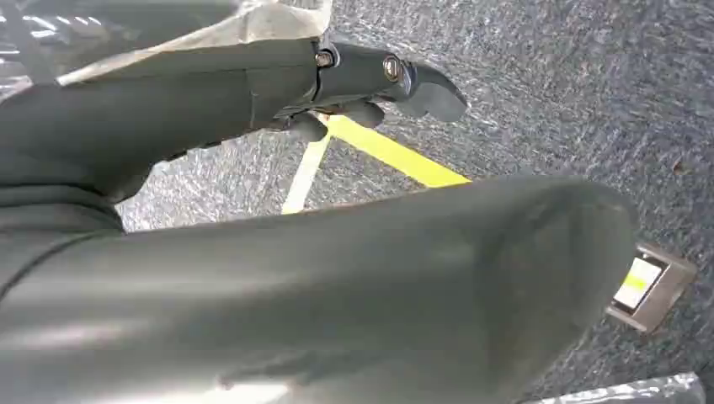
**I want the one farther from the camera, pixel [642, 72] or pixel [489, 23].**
pixel [489, 23]

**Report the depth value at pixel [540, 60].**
21.6 in

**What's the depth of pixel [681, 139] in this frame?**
19.1 in

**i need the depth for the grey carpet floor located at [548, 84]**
21.5 in

